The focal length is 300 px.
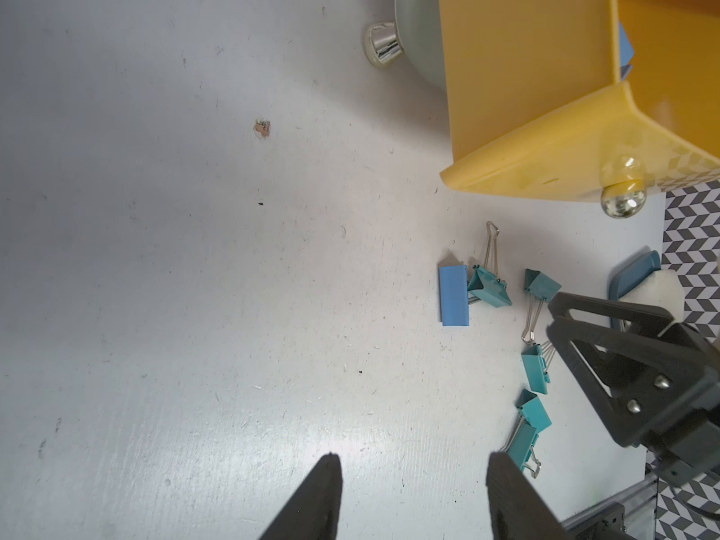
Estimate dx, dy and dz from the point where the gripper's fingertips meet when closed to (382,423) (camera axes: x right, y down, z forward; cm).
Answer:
(0.7, 6.1, 14.8)

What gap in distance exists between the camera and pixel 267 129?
209 mm

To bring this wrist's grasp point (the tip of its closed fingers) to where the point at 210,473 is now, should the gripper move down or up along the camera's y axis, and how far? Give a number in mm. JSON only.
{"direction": "down", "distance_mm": 56}

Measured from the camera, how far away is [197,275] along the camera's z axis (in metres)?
0.19

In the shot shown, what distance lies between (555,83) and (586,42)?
0.01 meters

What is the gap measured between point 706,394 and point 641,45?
257 millimetres

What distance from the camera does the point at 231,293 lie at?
0.637ft

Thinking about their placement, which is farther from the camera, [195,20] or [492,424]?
[492,424]

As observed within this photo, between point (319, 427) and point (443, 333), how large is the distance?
0.432 ft

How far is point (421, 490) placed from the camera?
25.4 centimetres

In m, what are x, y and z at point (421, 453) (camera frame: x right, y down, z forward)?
(0.056, 0.154, 0.256)

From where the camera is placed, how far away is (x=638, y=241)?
0.52 m

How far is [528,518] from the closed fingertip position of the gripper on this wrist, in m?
0.04

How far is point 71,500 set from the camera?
15.8cm

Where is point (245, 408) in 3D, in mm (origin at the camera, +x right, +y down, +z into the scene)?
(-70, 82, 194)

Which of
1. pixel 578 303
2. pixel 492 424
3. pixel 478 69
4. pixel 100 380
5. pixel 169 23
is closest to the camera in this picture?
pixel 478 69

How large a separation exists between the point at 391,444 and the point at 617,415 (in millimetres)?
163

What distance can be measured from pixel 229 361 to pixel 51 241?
0.10 m

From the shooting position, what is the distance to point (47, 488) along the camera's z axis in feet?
0.51

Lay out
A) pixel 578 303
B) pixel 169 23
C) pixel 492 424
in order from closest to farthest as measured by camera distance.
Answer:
pixel 169 23 < pixel 578 303 < pixel 492 424

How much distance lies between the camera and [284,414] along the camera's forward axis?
0.20m

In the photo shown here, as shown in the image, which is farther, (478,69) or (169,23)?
(169,23)

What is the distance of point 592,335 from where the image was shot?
173 mm

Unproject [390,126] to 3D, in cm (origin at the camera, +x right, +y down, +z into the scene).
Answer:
(2.8, -11.0, 25.4)

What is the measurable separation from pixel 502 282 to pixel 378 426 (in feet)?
0.61

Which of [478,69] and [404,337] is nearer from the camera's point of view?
[478,69]

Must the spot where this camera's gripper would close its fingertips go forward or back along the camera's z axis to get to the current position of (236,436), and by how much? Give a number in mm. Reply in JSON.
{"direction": "forward", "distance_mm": 100}
